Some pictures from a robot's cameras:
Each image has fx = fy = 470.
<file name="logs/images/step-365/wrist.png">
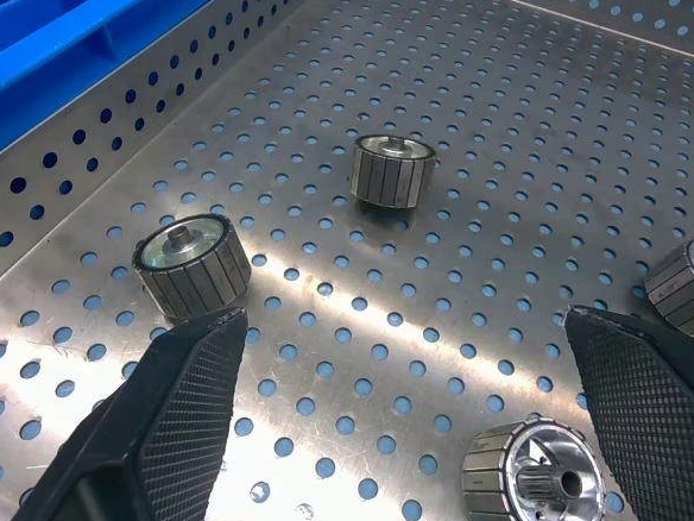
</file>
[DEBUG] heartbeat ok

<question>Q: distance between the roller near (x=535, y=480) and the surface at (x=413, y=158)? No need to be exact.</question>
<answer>approx. 13 centimetres</answer>
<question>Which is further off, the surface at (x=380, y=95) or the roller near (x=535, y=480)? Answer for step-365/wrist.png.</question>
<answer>the surface at (x=380, y=95)</answer>
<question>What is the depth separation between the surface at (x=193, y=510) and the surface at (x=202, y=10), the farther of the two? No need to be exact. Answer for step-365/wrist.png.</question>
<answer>approx. 17 centimetres</answer>
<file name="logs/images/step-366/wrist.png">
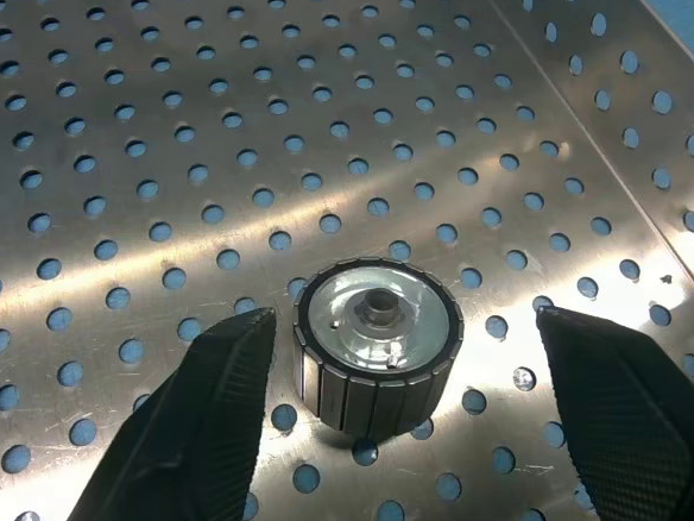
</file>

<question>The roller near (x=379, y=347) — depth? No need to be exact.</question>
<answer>approx. 11 centimetres</answer>
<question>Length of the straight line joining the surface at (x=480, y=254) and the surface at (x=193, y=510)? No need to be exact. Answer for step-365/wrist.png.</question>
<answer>approx. 18 centimetres</answer>
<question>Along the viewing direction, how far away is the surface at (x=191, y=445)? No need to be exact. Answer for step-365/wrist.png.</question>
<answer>approx. 7 centimetres</answer>
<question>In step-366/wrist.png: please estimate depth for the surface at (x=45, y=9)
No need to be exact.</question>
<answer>approx. 21 centimetres</answer>
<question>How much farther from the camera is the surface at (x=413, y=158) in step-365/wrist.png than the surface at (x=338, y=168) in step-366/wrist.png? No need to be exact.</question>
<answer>3 centimetres</answer>
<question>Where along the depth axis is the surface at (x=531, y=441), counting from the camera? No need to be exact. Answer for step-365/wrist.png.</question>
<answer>approx. 14 centimetres</answer>
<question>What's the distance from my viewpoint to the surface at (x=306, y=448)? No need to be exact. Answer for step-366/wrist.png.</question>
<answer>approx. 13 centimetres</answer>
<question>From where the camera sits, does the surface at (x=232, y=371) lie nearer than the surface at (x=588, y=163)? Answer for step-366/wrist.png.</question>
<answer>yes</answer>
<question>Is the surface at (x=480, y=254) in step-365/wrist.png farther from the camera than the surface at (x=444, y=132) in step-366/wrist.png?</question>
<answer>yes</answer>
